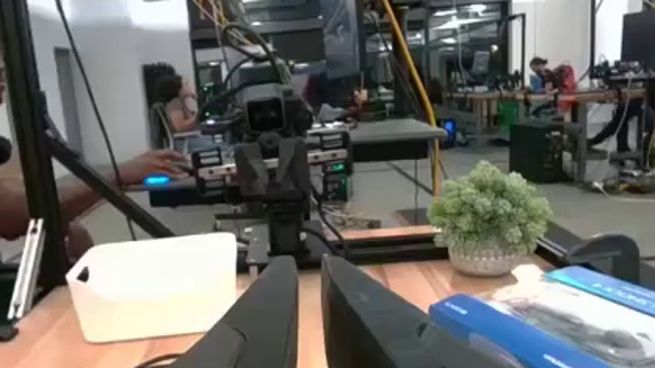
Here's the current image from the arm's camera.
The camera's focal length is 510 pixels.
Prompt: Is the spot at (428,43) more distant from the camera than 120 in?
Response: Yes.

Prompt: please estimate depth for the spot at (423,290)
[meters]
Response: 0.668 m.

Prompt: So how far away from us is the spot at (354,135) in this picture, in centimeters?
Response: 121.7 cm.

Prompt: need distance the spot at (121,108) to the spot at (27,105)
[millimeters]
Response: 4368 mm.

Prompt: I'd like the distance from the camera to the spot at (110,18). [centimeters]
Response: 460.1 cm.

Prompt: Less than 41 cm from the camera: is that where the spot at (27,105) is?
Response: No.

